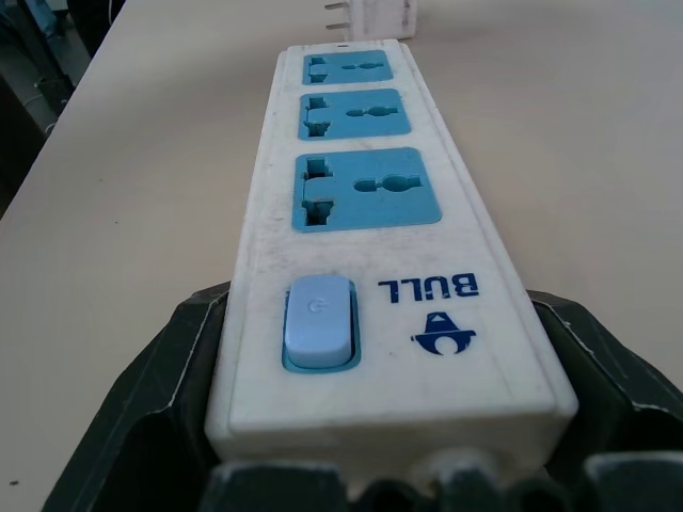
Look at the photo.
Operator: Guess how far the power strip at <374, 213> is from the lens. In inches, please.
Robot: 3.6 in
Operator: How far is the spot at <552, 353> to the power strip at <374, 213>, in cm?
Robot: 4.4 cm
